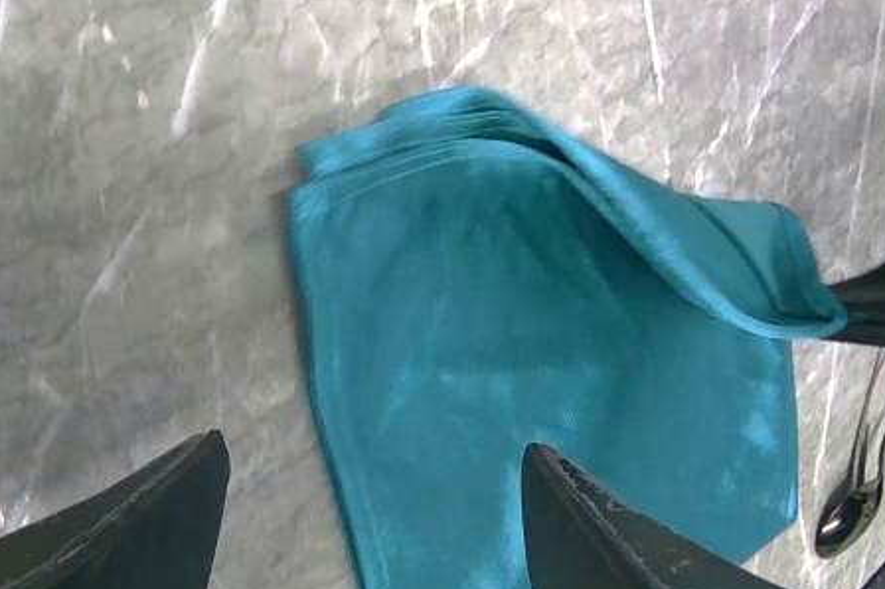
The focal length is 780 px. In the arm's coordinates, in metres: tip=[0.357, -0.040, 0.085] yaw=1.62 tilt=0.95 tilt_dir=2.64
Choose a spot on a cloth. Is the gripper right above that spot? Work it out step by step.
Cloth: at (508, 291)
Spot straight below the gripper: (219, 403)
Error right in the picture ≈ 0.103 m
Error up in the picture ≈ 0.030 m
Picture right, in the arm's axes = (cos(yaw), sin(yaw)) = (cos(1.62), sin(1.62)) = (-0.049, 0.999)
Picture up, in the arm's axes = (-sin(yaw), cos(yaw)) = (-0.999, -0.049)
Move = error right × picture right + error up × picture up = 0.103 × (-0.049, 0.999) + 0.030 × (-0.999, -0.049) = (-0.035, 0.101) m
Goal = tip + move = (0.357, -0.040) + (-0.035, 0.101) = (0.322, 0.061) m
Distance to move = √((-0.035)² + 0.101²) = 0.107 m
Lined up (within 0.02 m)? 0.107 ≥ 0.02, so no
